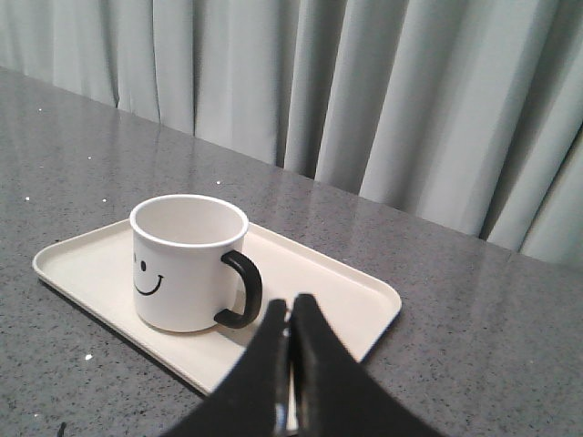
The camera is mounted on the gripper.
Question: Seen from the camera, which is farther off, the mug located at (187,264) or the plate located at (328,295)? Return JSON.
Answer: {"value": "plate"}

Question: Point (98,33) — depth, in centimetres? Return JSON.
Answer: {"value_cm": 91.7}

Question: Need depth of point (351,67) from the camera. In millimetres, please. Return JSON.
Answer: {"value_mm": 669}

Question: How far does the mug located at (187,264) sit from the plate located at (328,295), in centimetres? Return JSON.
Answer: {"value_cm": 16.6}

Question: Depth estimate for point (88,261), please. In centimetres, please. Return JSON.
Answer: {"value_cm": 43.8}

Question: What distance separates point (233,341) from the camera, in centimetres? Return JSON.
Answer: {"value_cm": 36.3}

